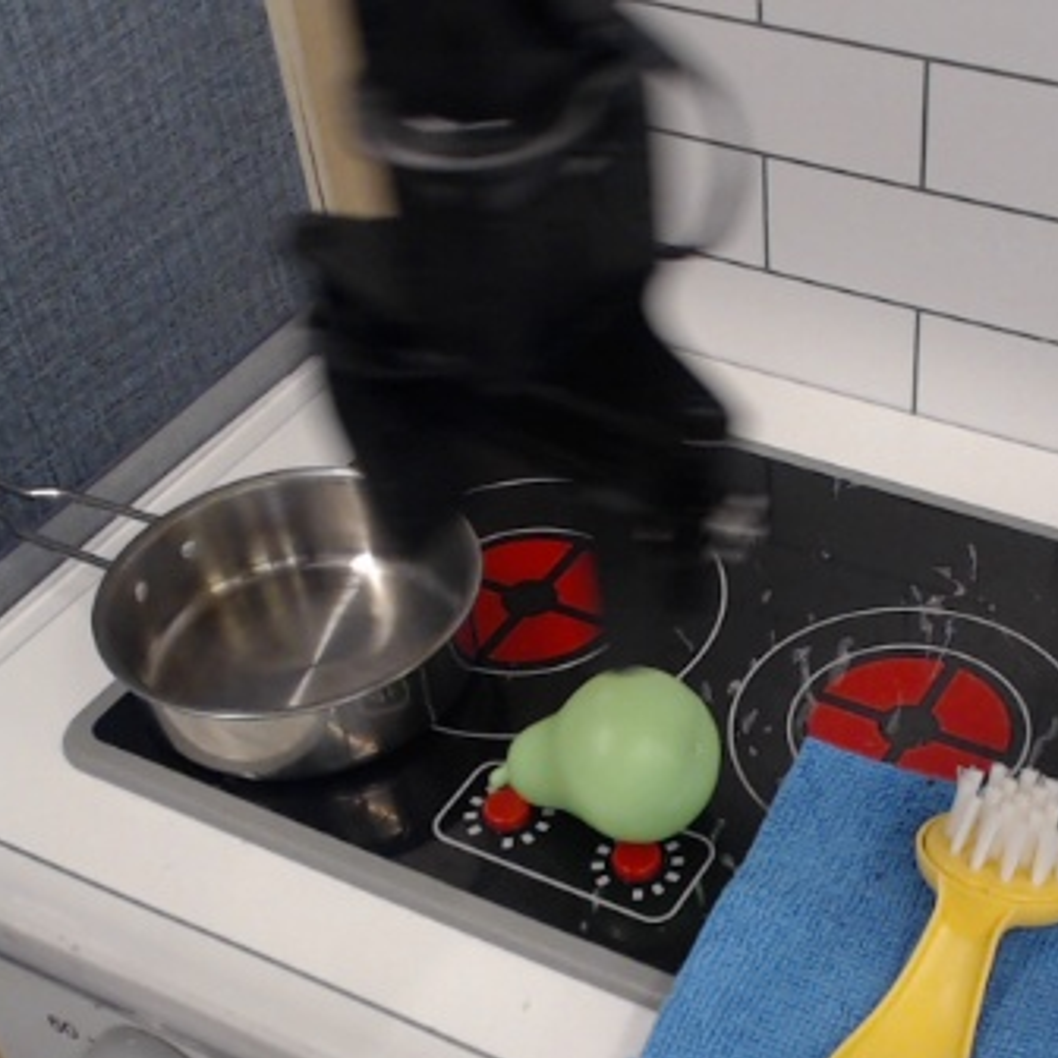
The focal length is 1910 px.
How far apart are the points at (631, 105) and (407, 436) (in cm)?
9.1
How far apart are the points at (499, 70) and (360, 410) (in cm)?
9.3
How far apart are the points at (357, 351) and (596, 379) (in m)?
0.059
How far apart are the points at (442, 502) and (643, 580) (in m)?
0.074
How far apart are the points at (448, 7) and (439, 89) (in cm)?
1.5
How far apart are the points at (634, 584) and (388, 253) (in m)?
0.080
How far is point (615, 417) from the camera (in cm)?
33.7
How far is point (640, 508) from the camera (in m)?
0.345
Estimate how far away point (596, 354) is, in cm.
34.6
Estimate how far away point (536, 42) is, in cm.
30.5
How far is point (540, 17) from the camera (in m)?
0.303
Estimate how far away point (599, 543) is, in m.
0.353
